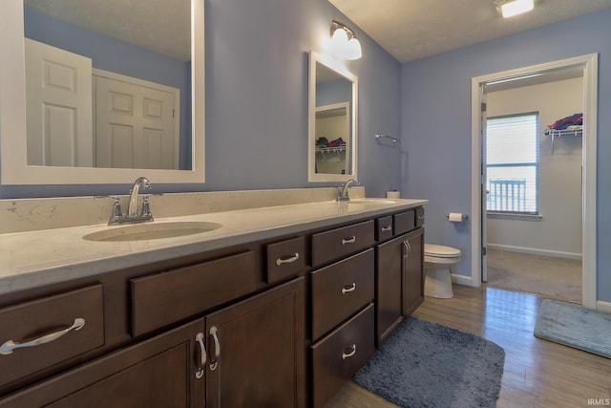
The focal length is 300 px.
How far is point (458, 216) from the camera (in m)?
2.951
